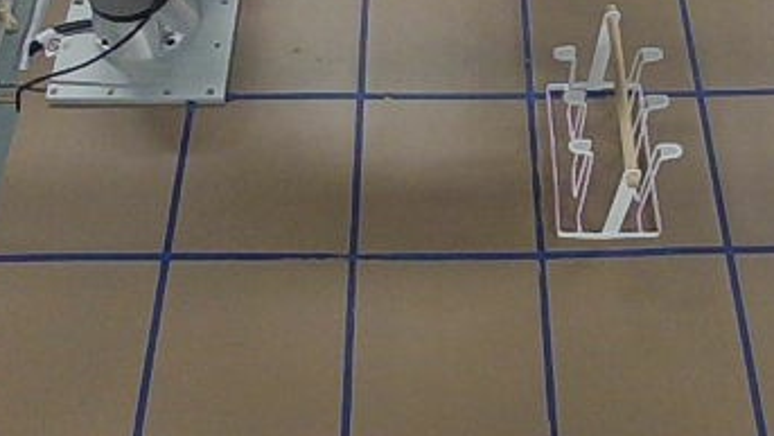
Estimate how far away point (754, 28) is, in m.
1.227
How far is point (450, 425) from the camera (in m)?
0.959
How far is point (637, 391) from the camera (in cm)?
97.6
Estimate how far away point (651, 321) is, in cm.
101.6
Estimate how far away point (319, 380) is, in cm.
98.5
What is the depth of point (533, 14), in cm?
124.9
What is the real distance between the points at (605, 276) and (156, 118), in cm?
64.7
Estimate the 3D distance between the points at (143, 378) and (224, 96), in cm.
39.7
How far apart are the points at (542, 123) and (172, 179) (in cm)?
50.7
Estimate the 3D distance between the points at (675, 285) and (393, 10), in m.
0.567
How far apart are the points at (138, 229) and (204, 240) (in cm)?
8.8
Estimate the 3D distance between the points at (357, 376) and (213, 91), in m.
0.455
